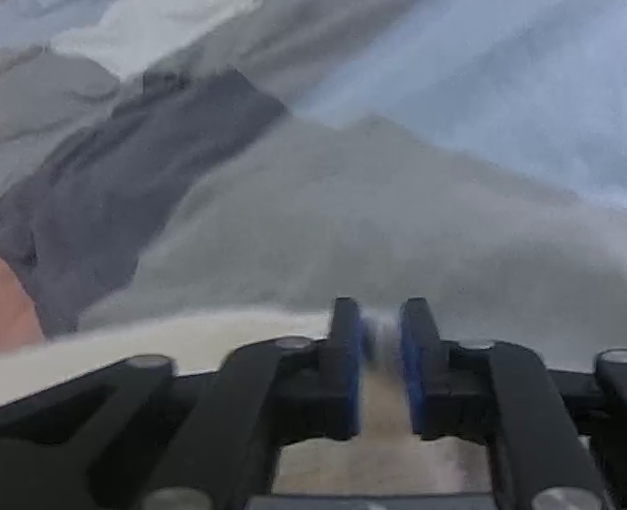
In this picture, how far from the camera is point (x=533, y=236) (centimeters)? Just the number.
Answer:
18.5
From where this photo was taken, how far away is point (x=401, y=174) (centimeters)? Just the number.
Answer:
23.0
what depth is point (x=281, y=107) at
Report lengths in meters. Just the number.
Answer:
0.286
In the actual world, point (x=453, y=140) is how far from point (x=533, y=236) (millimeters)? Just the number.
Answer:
62
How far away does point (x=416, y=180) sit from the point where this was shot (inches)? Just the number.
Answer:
8.9
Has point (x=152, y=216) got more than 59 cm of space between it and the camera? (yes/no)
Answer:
No
